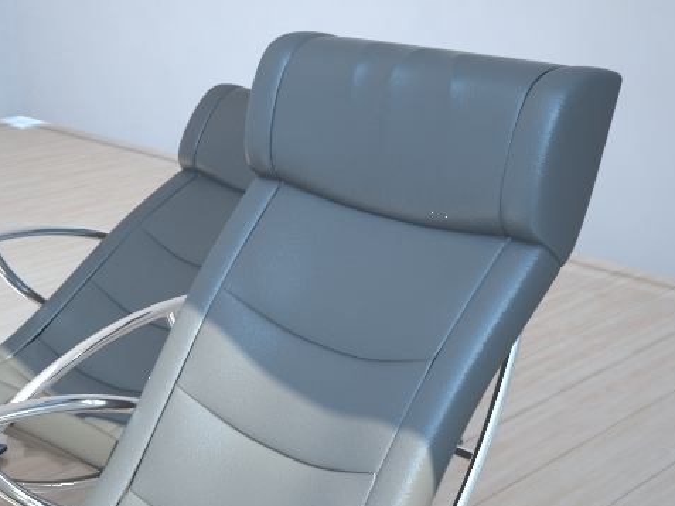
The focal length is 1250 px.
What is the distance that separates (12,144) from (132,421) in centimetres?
521

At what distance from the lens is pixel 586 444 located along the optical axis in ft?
11.4

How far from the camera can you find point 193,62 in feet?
21.3

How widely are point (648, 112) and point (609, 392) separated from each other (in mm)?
1266

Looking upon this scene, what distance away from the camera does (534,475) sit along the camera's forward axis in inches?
130

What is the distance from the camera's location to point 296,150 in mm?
2358

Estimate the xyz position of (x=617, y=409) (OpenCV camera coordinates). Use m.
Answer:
(0.83, 0.46, 3.69)

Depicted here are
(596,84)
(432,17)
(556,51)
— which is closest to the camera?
(596,84)

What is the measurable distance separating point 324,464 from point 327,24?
3.87 meters

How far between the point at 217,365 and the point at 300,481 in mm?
301

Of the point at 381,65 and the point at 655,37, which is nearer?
the point at 381,65

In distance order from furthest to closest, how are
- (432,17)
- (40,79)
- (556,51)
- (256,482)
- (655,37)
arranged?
(40,79) > (432,17) > (556,51) > (655,37) > (256,482)

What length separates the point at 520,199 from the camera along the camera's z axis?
1.97m

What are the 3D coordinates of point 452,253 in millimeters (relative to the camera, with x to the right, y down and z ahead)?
(194, 1, 2112)

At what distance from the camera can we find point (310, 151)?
92.0 inches

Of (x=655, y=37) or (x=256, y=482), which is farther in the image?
(x=655, y=37)

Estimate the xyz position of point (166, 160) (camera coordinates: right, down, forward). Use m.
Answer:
(-0.92, -0.50, 6.81)

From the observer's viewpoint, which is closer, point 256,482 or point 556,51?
point 256,482

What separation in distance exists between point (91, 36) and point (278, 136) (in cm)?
498

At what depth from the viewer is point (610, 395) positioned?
12.4 feet

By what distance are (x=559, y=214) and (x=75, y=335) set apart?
1.61 metres

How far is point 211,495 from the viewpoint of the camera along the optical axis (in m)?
2.21

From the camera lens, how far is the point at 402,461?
1.94 metres
